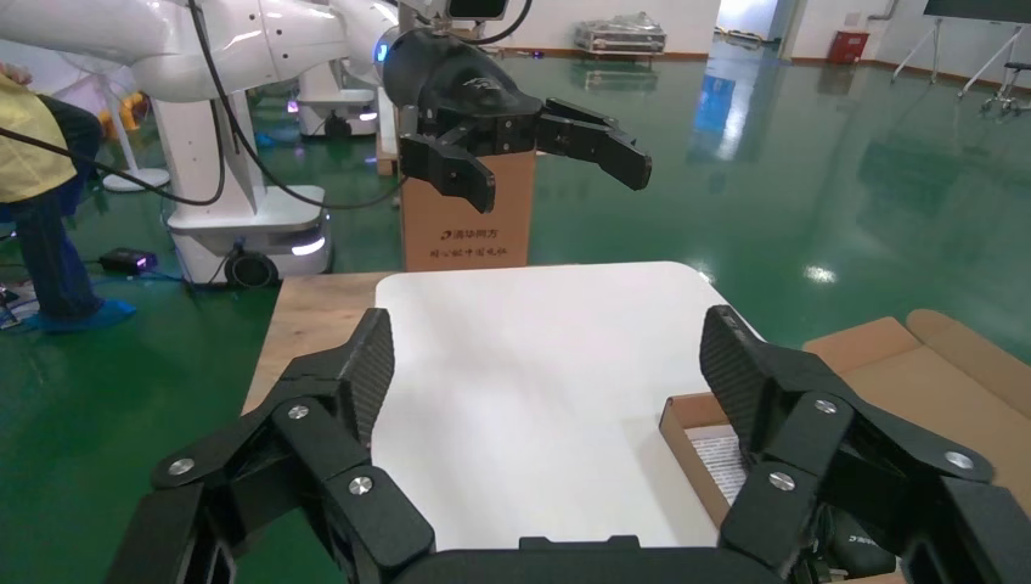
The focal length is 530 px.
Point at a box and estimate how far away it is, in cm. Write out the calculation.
Location: (456, 237)
Endpoints: (402, 214), (531, 208)
Size in pixels = √((531 − 402)² + (214 − 208)²) = 129 px
Real size ≈ 42.8 cm
Depth = focal length × real size / size in pixels = 530 × 42.8 / 129 = 175.8 cm
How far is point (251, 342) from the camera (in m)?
2.081
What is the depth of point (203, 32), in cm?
52.2
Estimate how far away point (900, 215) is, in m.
3.270
